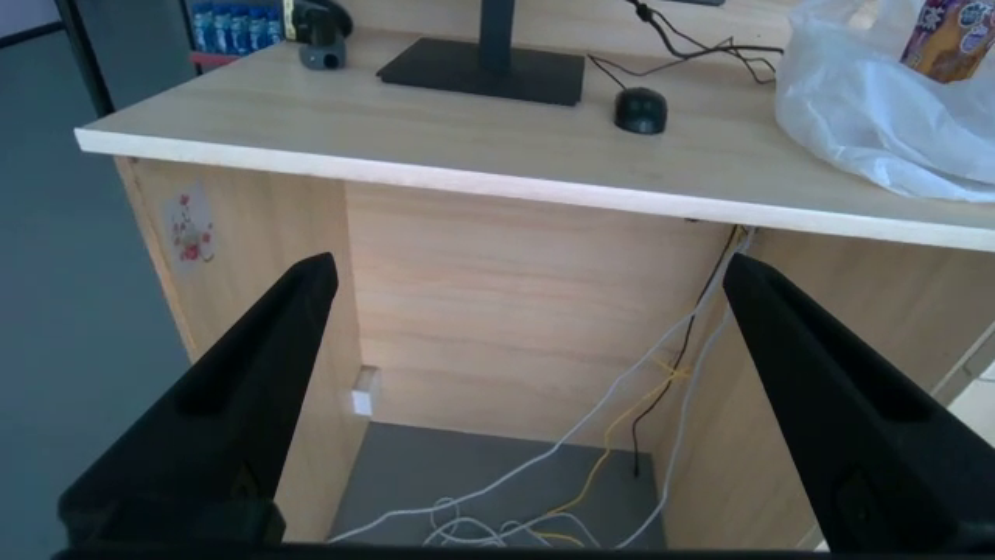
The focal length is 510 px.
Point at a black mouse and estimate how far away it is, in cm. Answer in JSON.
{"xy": [641, 103], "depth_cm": 49.0}
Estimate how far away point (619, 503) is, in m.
1.153
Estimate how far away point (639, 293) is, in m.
0.987
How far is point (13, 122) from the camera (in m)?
2.184
